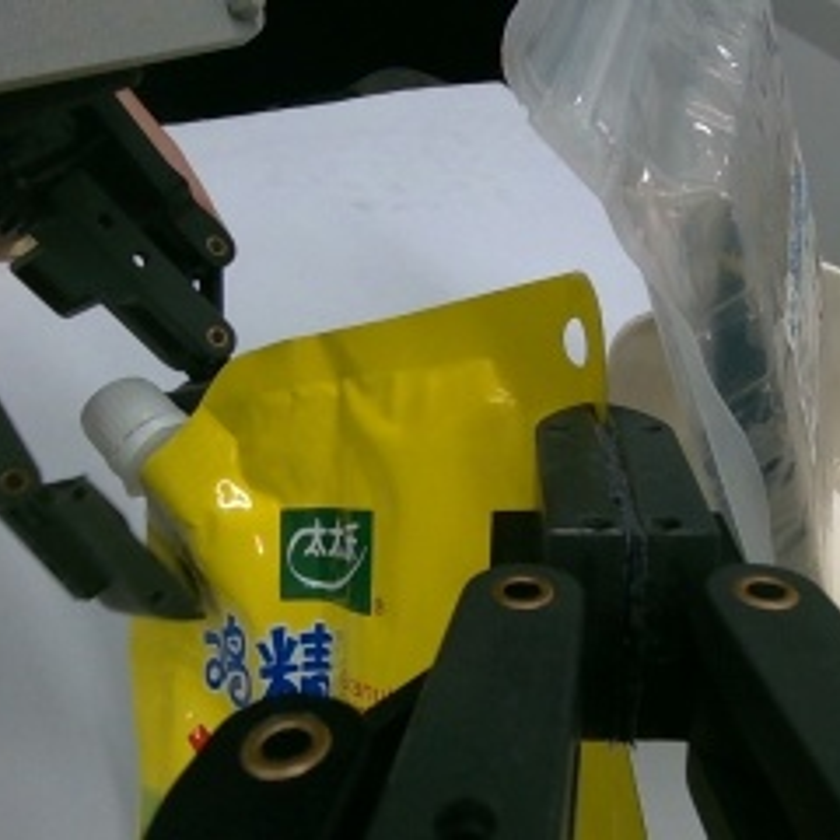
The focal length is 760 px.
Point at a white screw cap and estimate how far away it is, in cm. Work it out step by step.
Location: (131, 414)
Endpoints: (106, 455), (165, 396)
Size in the image = √((165 - 106)² + (455 - 396)²) = 83 px
True size ≈ 1.8 cm
Depth = focal length × true size / size in the image = 760 × 1.8 / 83 = 16.5 cm
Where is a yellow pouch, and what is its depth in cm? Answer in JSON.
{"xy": [344, 463], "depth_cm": 15.6}
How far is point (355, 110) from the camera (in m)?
0.529
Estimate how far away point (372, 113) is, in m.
0.529
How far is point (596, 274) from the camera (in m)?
0.452
